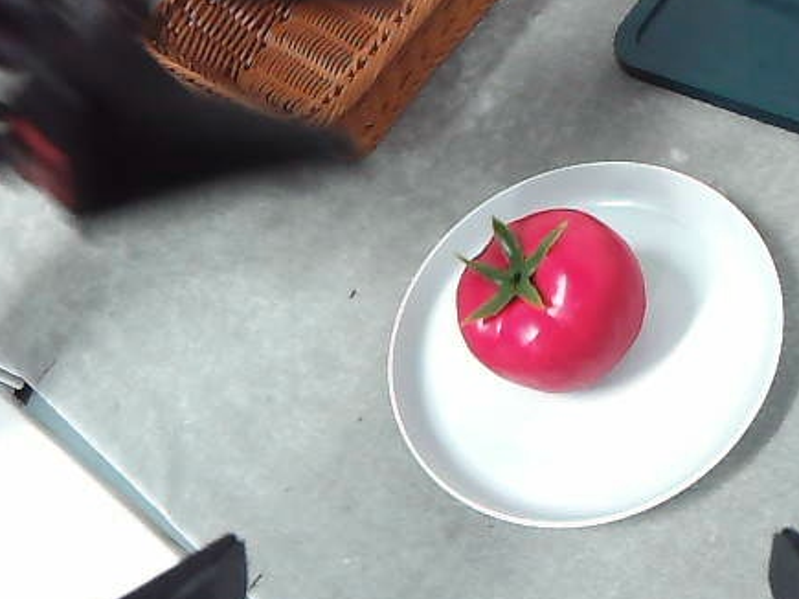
Which way should the tomato at (553, 296) slide to reach the nearer side edge of the photo, right or left?
Answer:
right
Which of the tomato at (553, 296) or the white plate at (607, 452) would a compact lightbox more easily hold for photographing?
Answer:
the tomato
Which would be more likely to stick out past the edges of a small coaster if placed on it, the tomato at (553, 296) or the white plate at (607, 452)?
Answer:
the white plate
